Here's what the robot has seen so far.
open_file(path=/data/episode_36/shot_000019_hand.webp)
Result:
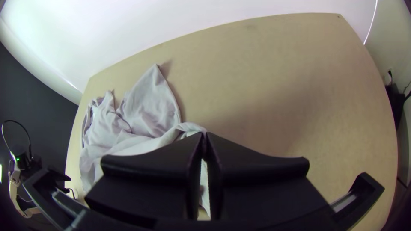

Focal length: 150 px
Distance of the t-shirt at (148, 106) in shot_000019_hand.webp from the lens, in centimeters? 33.5
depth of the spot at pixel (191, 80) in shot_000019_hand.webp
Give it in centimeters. 33.2
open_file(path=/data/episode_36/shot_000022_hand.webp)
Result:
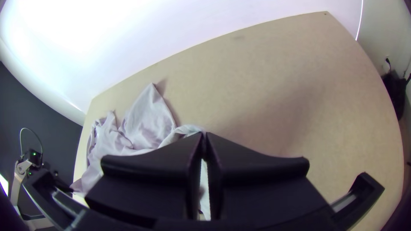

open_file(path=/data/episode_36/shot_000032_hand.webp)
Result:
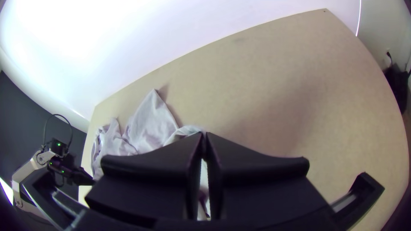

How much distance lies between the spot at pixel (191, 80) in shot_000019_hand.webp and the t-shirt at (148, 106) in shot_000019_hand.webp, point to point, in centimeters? 12.4
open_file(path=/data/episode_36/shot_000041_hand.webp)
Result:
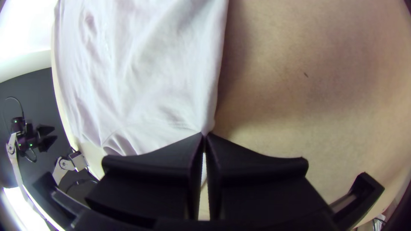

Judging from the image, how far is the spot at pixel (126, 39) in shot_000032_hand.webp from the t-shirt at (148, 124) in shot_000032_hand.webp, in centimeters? 29.4
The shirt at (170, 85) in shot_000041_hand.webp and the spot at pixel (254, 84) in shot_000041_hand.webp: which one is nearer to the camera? spot at pixel (254, 84) in shot_000041_hand.webp
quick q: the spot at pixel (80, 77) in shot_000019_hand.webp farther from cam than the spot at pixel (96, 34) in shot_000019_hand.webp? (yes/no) Yes
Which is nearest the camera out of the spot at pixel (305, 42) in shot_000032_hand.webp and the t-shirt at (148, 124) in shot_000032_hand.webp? spot at pixel (305, 42) in shot_000032_hand.webp
